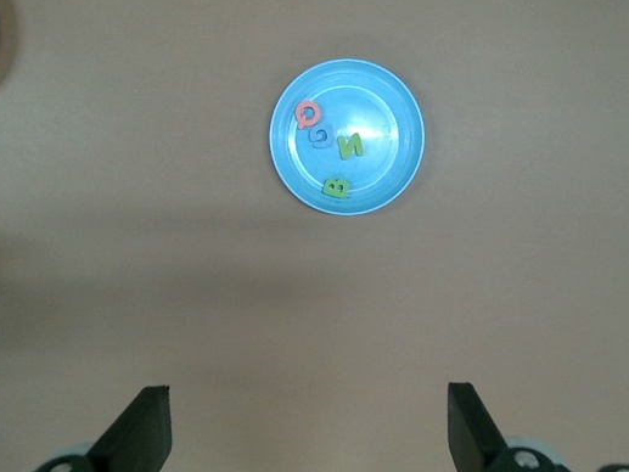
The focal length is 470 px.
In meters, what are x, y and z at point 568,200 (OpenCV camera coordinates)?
(0.343, -0.048, 0.614)

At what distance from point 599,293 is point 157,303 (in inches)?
24.08

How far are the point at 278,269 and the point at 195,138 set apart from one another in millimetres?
208

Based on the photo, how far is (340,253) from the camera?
643mm

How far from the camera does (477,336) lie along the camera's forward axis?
647mm

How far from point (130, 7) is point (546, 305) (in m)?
0.686

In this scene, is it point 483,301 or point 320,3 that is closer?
point 320,3

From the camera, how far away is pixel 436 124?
0.611 m

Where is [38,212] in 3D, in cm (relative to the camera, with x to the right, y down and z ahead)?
(-37.7, -3.3, 66.0)

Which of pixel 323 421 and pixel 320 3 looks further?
pixel 323 421

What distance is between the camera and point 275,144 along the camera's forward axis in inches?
23.91

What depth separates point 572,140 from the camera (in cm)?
60.2

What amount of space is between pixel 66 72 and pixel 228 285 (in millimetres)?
355

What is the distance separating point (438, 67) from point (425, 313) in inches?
13.02

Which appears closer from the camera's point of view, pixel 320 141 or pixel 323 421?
pixel 320 141

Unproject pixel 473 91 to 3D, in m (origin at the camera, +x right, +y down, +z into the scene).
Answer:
(0.210, -0.190, 0.602)

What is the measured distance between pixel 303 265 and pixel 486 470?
0.541 meters

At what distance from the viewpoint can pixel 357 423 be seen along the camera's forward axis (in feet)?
2.213

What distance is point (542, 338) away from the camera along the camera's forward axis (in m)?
0.643

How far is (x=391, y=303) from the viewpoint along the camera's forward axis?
0.648m

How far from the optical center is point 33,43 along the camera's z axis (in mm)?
627
